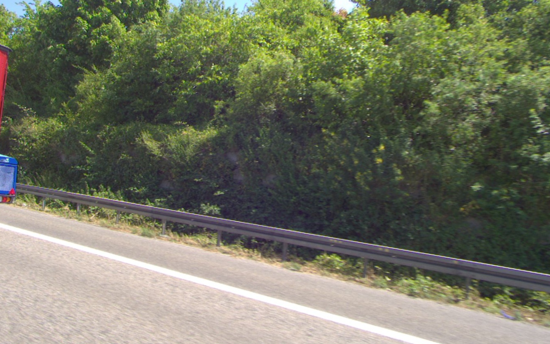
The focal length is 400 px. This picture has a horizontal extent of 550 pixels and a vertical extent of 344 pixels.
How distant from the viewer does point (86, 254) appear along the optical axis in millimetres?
7345

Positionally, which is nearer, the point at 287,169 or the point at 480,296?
the point at 480,296

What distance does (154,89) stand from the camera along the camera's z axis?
19341 millimetres

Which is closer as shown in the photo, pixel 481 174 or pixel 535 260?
pixel 535 260

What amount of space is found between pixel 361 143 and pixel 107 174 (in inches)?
404

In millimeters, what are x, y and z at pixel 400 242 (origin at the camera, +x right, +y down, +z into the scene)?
(3438, 1892, 11484)

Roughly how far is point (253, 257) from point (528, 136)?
7.57m

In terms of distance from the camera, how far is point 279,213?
1322 cm

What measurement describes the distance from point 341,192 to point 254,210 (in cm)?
313

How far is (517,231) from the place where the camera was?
10109mm

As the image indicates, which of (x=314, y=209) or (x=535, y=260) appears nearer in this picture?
(x=535, y=260)

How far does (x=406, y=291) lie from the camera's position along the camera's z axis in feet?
26.8

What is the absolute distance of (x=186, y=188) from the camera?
1488 centimetres

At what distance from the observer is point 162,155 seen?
51.7 ft

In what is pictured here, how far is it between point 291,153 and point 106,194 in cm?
679

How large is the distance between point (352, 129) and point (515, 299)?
19.5ft

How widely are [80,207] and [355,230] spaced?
424 inches

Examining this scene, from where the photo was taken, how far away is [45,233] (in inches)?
353

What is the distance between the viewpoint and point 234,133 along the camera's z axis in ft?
48.2

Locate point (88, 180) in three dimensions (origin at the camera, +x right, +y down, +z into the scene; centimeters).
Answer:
(-790, 35, 1641)

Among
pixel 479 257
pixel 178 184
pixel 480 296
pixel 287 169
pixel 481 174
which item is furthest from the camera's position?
pixel 178 184

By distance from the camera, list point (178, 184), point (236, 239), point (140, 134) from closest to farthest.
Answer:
1. point (236, 239)
2. point (178, 184)
3. point (140, 134)

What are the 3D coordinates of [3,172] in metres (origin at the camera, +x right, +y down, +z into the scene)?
(-4.94, -0.01, 6.89)
